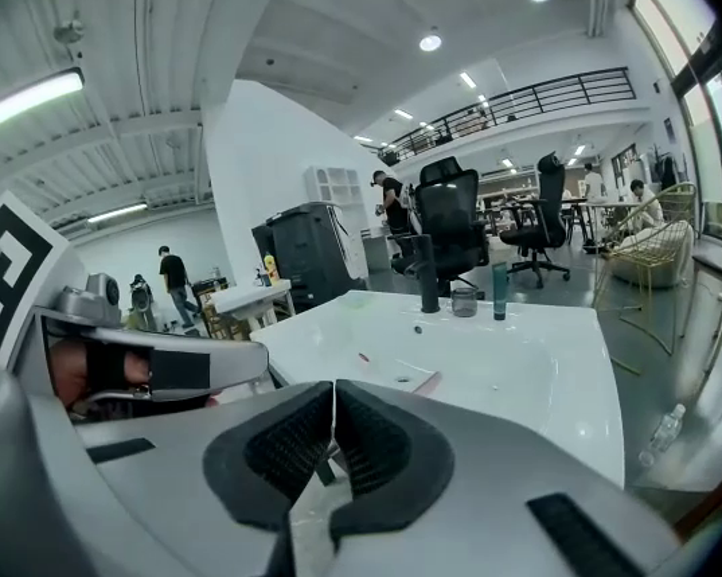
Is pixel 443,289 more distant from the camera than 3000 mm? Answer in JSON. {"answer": false}
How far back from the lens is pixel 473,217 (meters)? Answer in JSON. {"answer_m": 1.307}
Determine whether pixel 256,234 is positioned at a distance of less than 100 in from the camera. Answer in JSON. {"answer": true}
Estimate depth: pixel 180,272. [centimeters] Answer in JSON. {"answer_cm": 318.3}
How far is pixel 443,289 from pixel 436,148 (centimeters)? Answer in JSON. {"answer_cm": 578.9}
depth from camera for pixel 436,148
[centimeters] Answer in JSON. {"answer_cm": 512.2}
